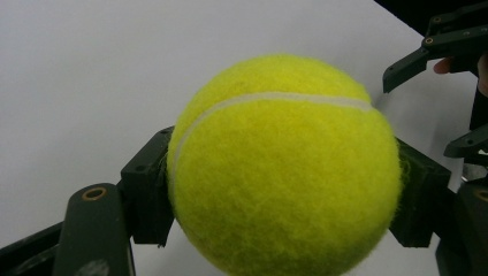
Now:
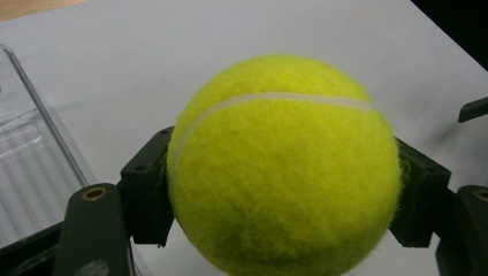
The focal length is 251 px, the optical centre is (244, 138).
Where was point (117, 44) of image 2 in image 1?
out of view
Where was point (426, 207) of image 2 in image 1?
on the gripper
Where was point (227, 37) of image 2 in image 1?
[16, 38]
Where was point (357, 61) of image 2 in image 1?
[246, 37]
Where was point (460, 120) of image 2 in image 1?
[388, 92]
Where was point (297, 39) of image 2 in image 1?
[149, 22]
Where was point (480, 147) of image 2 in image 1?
[416, 116]
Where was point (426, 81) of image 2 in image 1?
[341, 45]
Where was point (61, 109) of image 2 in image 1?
out of view
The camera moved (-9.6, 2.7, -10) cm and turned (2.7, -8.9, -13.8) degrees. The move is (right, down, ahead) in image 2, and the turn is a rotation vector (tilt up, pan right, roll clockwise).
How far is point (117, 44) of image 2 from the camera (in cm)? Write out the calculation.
Match in image 1: out of view, so can't triangulate
Depth by eye: about 27.0 cm
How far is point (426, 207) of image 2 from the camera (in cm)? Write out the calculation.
Match in image 1: it moves with the camera, so can't triangulate
Depth by eye: about 7.0 cm
